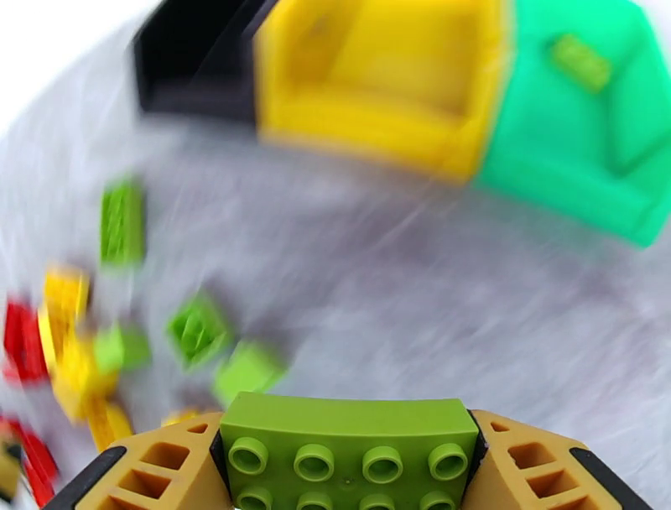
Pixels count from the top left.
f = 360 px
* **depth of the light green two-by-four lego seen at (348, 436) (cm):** 6
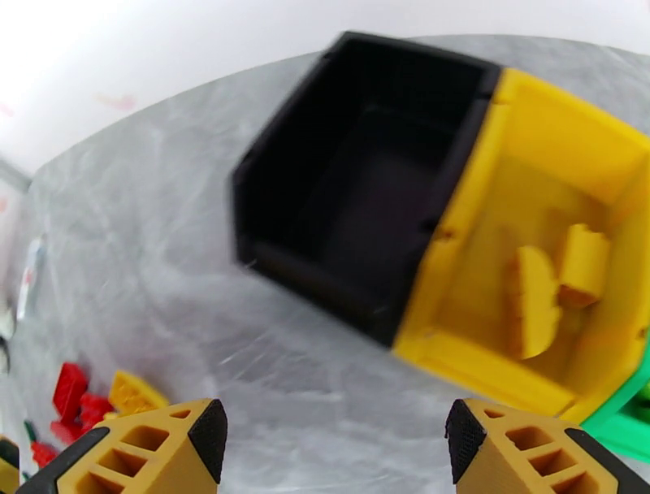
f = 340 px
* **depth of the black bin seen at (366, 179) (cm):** 25
